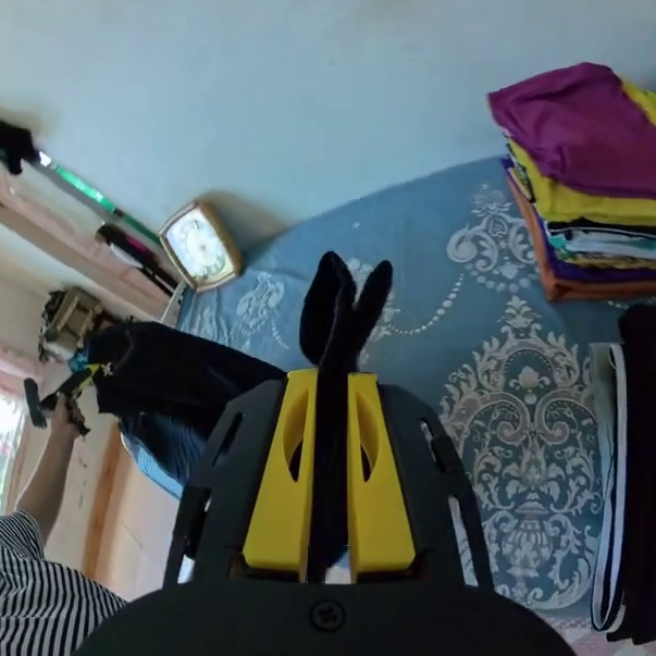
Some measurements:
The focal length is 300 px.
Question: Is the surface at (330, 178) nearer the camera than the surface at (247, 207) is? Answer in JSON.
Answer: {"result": true}

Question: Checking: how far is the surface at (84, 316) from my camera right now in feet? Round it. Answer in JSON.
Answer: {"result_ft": 8}

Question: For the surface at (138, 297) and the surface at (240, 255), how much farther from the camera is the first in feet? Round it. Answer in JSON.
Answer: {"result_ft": 3}

